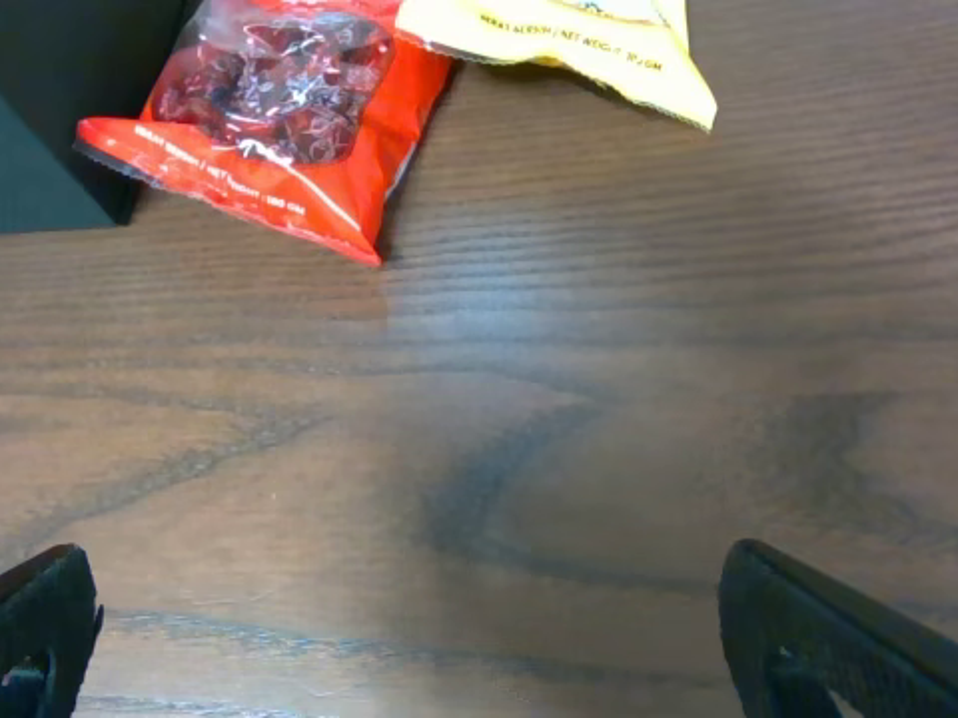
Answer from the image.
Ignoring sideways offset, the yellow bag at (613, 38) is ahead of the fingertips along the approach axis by 16.2 cm.
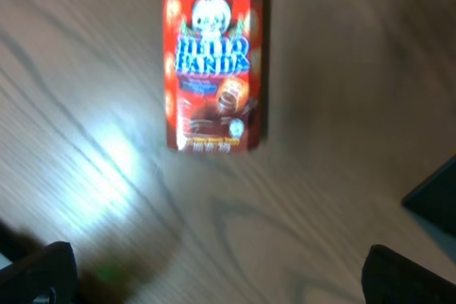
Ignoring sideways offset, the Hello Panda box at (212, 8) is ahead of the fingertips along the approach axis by 18.2 cm.
